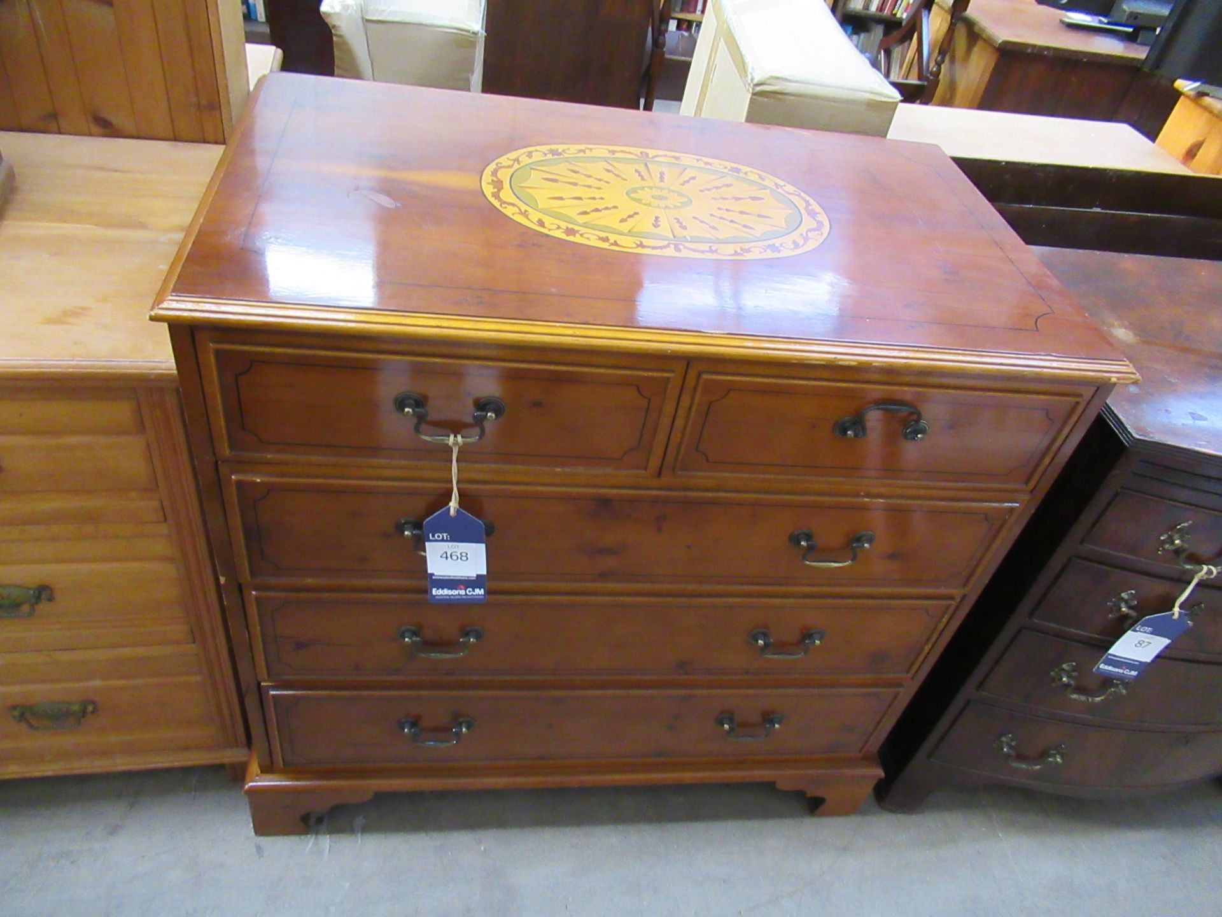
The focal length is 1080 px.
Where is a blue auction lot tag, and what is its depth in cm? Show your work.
Location: (456, 556)
Edge pixels: (447, 506), (462, 600)
Size in pixels = √((462 - 447)² + (600 - 506)²) = 95 px
True size ≈ 10.0 cm
Distance from the camera = focal length × true size / size in pixels = 1080 × 10.0 / 95 = 113.7 cm
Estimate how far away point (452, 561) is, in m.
1.133
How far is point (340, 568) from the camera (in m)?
1.159
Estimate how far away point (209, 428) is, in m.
1.018
